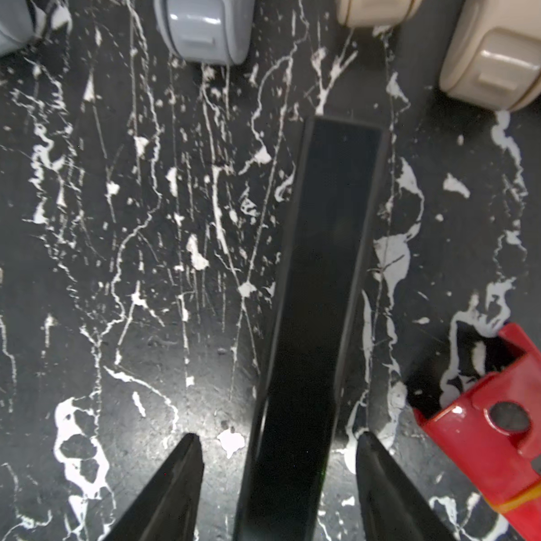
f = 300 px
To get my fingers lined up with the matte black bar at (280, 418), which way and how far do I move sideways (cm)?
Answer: For the matte black bar at (280, 418): 0.2 centimeters left.
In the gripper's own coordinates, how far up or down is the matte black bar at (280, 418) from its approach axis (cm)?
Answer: Roughly 0.6 centimeters up.
